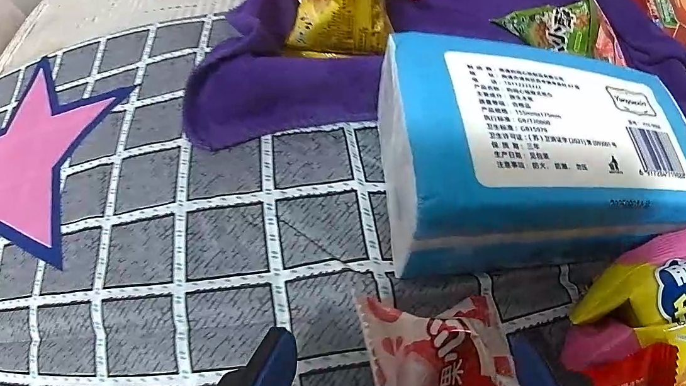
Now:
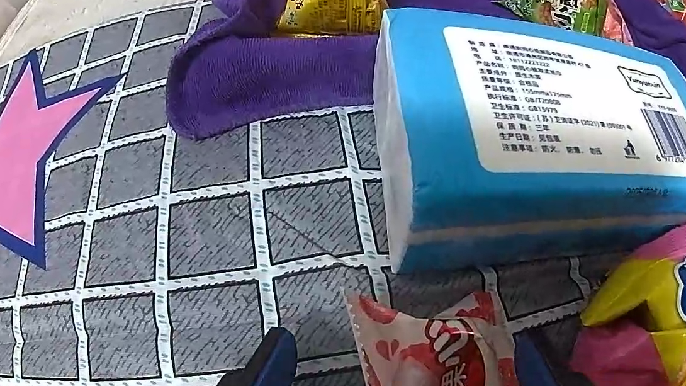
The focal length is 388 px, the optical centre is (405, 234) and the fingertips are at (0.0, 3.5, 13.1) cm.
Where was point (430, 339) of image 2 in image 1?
[431, 337]
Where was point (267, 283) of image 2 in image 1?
[280, 285]
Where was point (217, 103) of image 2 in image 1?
[231, 117]
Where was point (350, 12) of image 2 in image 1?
[357, 33]
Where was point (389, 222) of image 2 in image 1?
[393, 231]
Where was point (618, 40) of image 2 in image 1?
[609, 58]
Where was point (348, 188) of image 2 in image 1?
[355, 199]
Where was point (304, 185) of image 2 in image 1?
[314, 196]
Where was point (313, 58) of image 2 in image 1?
[322, 77]
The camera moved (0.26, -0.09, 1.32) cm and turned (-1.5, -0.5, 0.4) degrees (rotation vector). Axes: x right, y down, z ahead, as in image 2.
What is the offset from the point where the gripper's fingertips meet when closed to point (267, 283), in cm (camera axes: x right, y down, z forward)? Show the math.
Same point in image 1: (280, 285)
Lens distortion: too large to triangulate
Estimated depth ~ 13.7 cm
Right of the camera ~ -5.1 cm
Down from the camera ~ 1.8 cm
From the fingertips = (right, down, depth) - fingertips = (-5.1, 1.8, 13.7) - (0.0, 3.5, 13.1) = (-5.1, -1.7, 0.6) cm
Would closing now pinch that exact spot? no
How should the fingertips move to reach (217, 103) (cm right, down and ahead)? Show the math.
Same point in image 1: (231, 117)
Lens distortion: too large to triangulate
Estimated depth ~ 15.3 cm
Right of the camera ~ -8.5 cm
Down from the camera ~ -5.9 cm
From the fingertips = (right, down, depth) - fingertips = (-8.5, -5.9, 15.3) - (0.0, 3.5, 13.1) = (-8.5, -9.4, 2.2) cm
Would closing now pinch that exact spot? no
